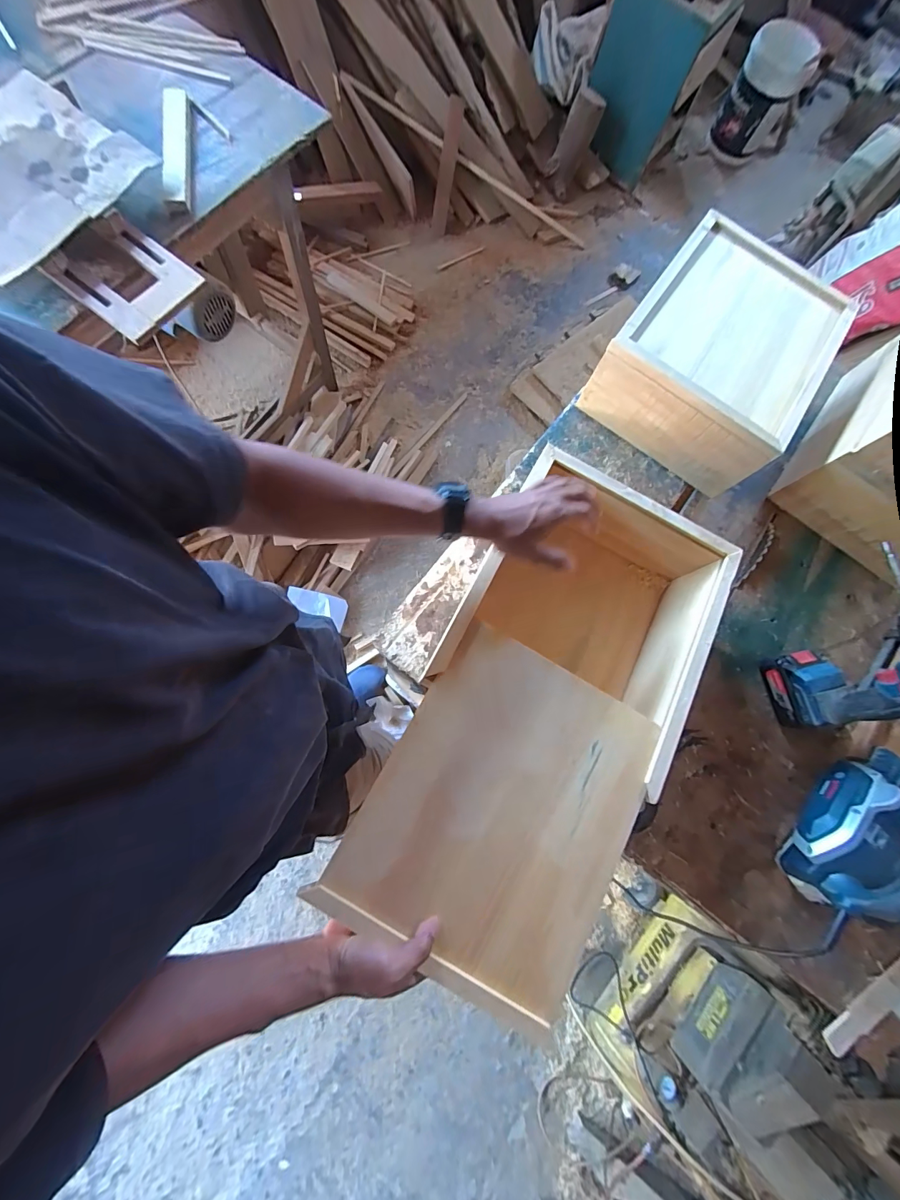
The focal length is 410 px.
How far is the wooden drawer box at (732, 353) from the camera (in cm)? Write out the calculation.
Opposite edges: (790, 260), (654, 460)
True span: about 42.7 cm
Span in the image = sqrt((790 - 654)^2 + (460 - 260)^2) = 242 px
Distance from the camera = focal length * true span / span in the image = 410 * 42.7 / 242 = 72.3 cm
